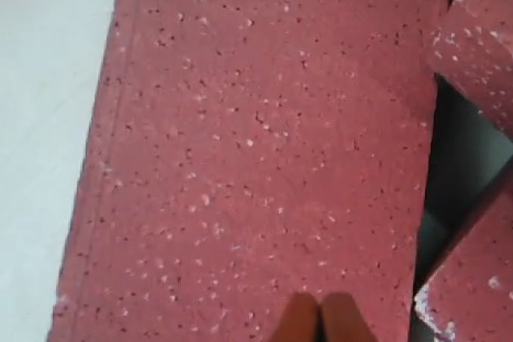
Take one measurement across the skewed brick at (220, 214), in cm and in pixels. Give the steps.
Physical size ≈ 11.7 cm
Opposite edges: (77, 198), (415, 238)
Size in pixels = √((415 − 77)² + (238 − 198)²) = 340 px
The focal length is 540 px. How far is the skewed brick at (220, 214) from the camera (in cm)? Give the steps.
Depth = focal length × physical size ÷ size in pixels = 540 × 11.7 ÷ 340 = 18.6 cm
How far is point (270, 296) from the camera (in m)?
0.18
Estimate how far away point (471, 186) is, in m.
0.23
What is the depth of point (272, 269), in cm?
18.2
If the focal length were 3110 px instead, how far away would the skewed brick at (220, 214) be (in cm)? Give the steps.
Depth = focal length × physical size ÷ size in pixels = 3110 × 11.7 ÷ 340 = 107.0 cm
